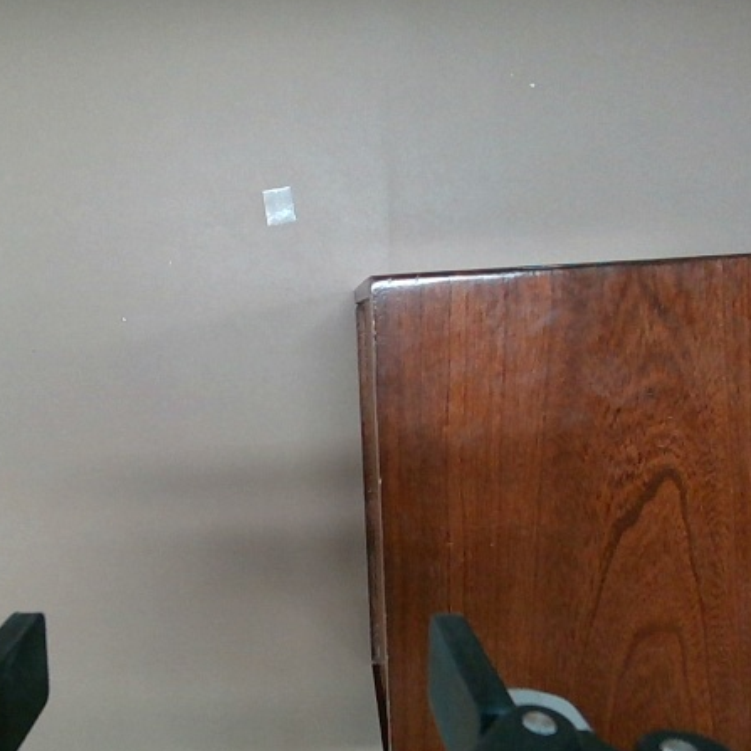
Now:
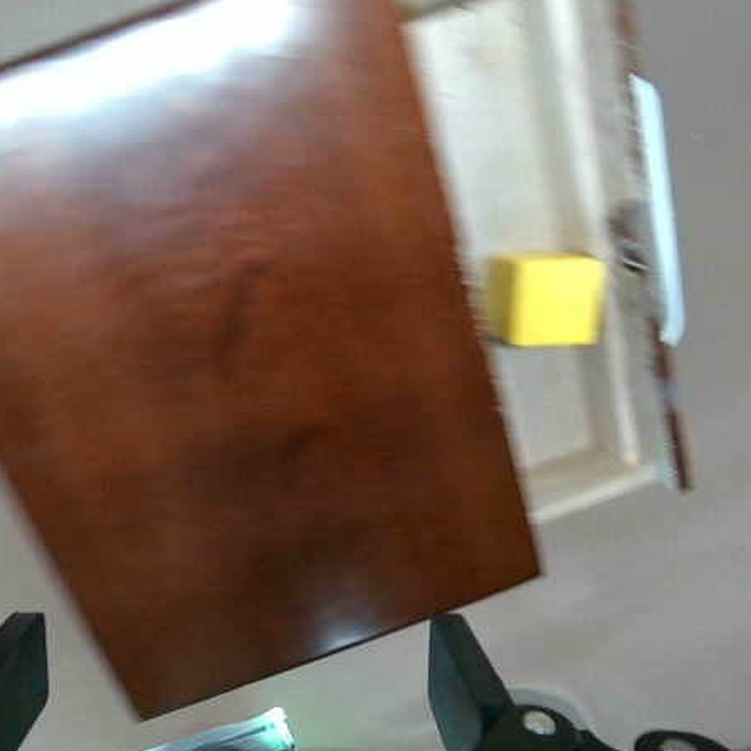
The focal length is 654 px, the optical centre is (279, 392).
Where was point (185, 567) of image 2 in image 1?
hidden
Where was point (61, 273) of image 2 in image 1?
[514, 430]
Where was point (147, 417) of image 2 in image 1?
[532, 568]
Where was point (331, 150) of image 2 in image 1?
out of view
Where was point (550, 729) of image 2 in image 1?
on the gripper
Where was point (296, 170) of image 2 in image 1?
[732, 408]
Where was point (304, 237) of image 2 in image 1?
[720, 462]
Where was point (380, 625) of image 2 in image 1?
out of view
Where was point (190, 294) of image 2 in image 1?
[609, 479]
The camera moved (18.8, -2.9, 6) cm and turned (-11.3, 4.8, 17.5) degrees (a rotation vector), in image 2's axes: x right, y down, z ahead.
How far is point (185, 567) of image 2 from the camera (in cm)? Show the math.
In image 1: hidden, so can't triangulate
Depth ≈ 35.0 cm
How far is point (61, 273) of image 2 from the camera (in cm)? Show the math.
In image 1: (514, 430)
Lens distortion: small
With the camera's turn undone = (514, 430) rotated by (11.3, -4.8, -17.5) degrees = (439, 239)
Shift in x = 439 - 61 = 378 px
Pixels from centre = 439 - 279 = 160 px
Depth = (focal length * move right - pixels from centre * move ahead) / shift = (654 * 18.8 - 160 * 6) / 378 = (12295.2 - 960) / 378 = 11335.2 / 378 = 30.0 cm
